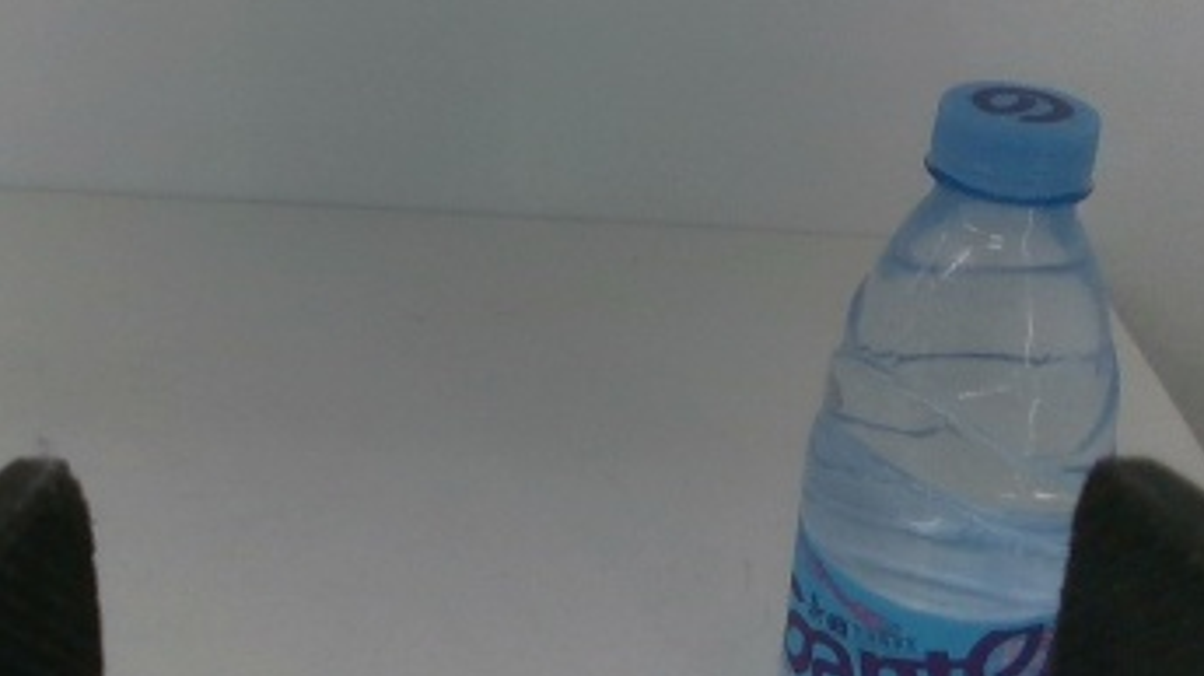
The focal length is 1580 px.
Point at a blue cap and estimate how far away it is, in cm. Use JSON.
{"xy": [1013, 134], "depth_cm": 30.7}
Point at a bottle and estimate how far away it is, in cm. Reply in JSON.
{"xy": [967, 418], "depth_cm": 32.3}
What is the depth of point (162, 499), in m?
0.459
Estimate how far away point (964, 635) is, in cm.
33.3
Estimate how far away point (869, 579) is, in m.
0.336
